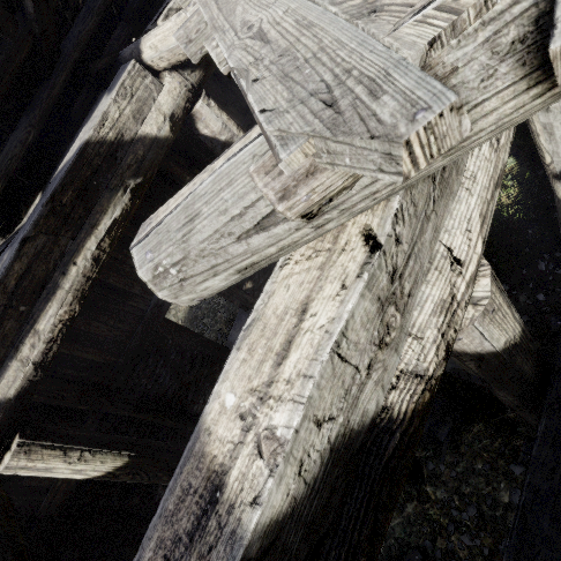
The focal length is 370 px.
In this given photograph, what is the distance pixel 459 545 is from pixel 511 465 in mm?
1544

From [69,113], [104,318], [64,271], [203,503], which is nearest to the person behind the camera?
[203,503]

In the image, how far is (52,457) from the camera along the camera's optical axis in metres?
4.44

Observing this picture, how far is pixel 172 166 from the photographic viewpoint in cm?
760

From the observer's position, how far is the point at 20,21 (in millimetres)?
4049

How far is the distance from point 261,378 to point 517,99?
3.53 feet

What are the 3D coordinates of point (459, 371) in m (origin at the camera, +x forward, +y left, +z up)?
(6.04, -3.05, -1.54)

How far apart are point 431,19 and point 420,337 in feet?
3.38

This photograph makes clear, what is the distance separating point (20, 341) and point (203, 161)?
5.33 metres

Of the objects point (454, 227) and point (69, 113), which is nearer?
point (454, 227)

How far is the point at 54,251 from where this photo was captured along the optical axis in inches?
164

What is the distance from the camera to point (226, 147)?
554cm

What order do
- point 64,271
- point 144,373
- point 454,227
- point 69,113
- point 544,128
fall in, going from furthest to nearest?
point 144,373 > point 69,113 > point 64,271 > point 544,128 > point 454,227

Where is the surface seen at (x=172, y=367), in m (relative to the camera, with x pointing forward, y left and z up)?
(8.53, 2.41, -1.98)

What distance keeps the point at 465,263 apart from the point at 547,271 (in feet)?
16.7

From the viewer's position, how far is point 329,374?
1.15 meters

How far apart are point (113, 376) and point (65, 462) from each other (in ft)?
10.3

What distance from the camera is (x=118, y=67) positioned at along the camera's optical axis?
512 centimetres

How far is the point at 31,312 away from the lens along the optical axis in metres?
4.13

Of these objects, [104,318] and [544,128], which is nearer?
[544,128]

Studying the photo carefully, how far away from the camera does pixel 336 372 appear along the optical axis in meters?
1.16

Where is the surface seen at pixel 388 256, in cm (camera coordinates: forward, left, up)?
(122, -36, 8)

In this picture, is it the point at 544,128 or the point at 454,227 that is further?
the point at 544,128
